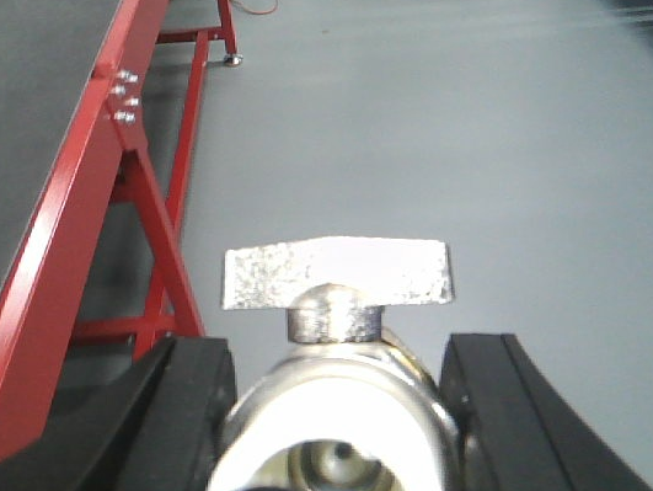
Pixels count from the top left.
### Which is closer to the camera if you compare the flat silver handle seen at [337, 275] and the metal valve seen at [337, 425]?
Going with the metal valve.

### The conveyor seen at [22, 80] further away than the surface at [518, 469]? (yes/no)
Yes

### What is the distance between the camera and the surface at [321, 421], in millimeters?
Around 107mm.

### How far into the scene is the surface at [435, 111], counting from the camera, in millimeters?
Close to 1979mm.

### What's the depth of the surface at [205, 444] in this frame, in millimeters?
I'd estimate 101mm.

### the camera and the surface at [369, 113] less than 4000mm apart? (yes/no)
Yes

